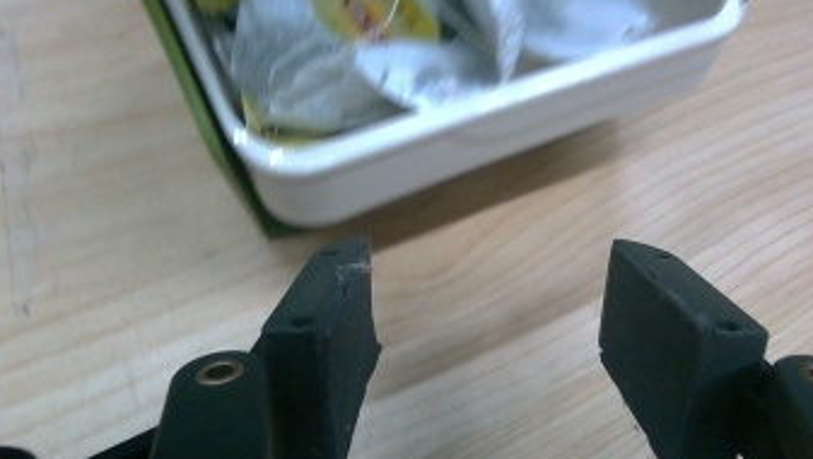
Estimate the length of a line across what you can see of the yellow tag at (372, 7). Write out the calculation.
Physical size ≈ 2.8 cm
Opposite edges: (317, 7), (428, 7)
Size in the image = 428 - 317 = 111 px
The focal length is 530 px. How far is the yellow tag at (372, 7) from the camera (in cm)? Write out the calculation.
Depth = focal length · physical size / size in the image = 530 · 2.8 / 111 = 13.4 cm
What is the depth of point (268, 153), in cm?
11.1
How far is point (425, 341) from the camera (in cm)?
15.5
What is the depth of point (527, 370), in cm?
15.0
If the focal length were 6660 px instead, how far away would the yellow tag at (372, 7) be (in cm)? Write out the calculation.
Depth = focal length · physical size / size in the image = 6660 · 2.8 / 111 = 168.0 cm
